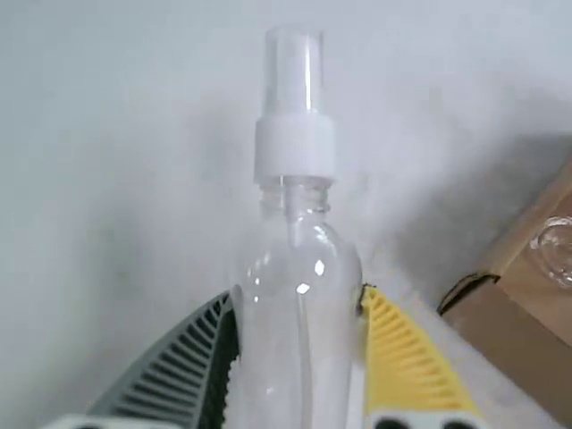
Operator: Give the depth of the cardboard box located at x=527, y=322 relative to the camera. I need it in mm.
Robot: 138 millimeters.
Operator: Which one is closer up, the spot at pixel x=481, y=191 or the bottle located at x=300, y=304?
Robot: The bottle located at x=300, y=304.
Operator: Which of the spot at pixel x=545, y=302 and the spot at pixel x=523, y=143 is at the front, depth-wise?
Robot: The spot at pixel x=545, y=302.
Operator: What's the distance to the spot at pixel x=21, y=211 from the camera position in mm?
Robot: 174 millimeters.
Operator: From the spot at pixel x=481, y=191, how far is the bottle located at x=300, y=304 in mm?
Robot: 111 millimeters.
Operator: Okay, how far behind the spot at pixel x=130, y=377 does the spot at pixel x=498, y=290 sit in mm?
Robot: 41 millimeters.
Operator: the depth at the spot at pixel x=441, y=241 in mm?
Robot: 178 millimeters.
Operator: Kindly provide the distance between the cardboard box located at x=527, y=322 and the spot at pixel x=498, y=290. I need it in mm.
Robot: 14 millimeters.
